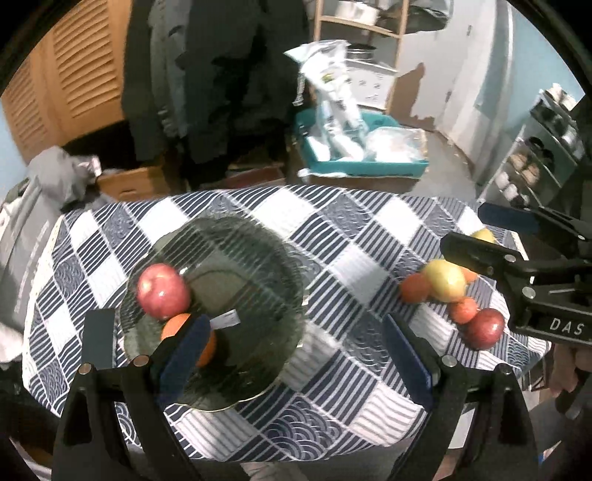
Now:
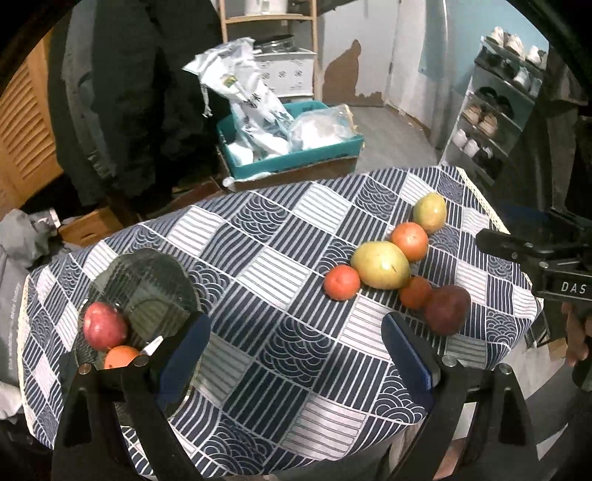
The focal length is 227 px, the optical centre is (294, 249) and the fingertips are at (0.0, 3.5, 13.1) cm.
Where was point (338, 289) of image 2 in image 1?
[410, 294]
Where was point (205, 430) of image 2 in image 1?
[269, 413]
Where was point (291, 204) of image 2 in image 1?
[375, 210]
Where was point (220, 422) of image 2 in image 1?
[290, 404]
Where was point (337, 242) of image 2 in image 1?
[408, 253]
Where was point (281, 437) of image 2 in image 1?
[351, 420]
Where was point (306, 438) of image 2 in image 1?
[372, 423]
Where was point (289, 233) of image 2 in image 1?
[371, 236]
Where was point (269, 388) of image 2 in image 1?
[347, 374]
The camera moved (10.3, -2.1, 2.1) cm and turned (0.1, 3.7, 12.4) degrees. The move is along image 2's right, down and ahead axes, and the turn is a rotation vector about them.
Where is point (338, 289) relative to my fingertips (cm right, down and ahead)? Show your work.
Match in image 1: (410, 294)
Lens distortion: too large to triangulate
Estimated depth: about 26.6 cm
Right of the camera: about 5.3 cm
Down from the camera: about 4.8 cm
Offset = (right, down, depth) - fingertips = (5.3, 4.8, 26.6) - (0.0, 3.5, 13.1) = (5.3, 1.3, 13.5) cm
Between the fingers? no
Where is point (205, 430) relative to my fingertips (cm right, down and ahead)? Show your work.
Match in image 1: (269, 413)
Lens distortion: too large to triangulate
Estimated depth: about 18.4 cm
Right of the camera: about -10.2 cm
Down from the camera: about 20.9 cm
Offset = (right, down, depth) - fingertips = (-10.2, 20.9, 18.4) - (0.0, 3.5, 13.1) = (-10.2, 17.4, 5.3) cm
Between the fingers? no
